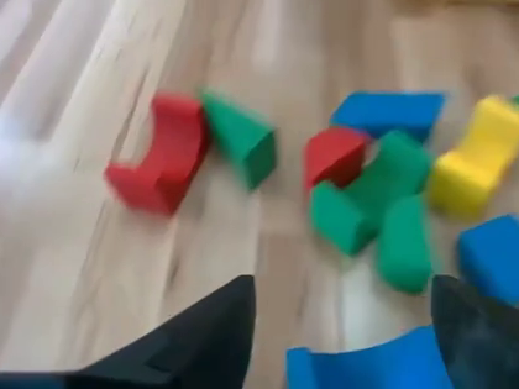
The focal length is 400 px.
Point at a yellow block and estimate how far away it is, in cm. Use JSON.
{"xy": [481, 156], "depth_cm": 21.6}
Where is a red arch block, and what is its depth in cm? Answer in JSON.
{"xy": [161, 156], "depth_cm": 22.5}
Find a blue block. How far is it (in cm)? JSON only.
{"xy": [370, 378], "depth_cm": 16.6}
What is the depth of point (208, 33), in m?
0.296
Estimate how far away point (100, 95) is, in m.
0.263
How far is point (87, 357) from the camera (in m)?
0.177
